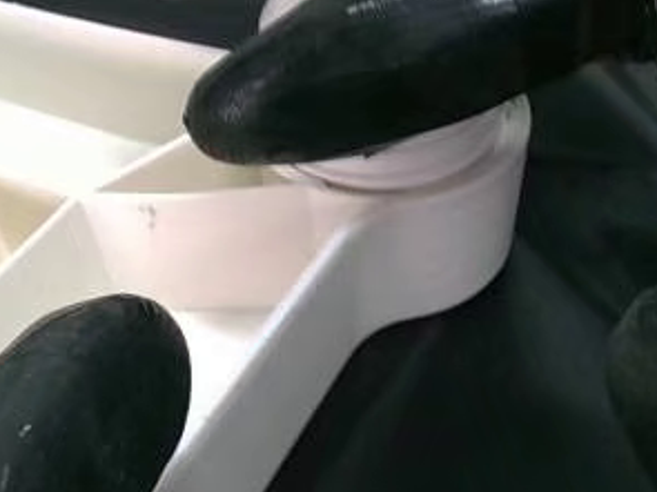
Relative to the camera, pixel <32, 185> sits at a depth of 7.7 inches.
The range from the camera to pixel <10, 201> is 7.8 inches.
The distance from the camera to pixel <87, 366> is 3.1 inches.
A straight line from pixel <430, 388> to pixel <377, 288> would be 0.9 inches long.
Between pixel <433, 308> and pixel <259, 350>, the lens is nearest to pixel <259, 350>.
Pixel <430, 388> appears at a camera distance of 7.3 inches.
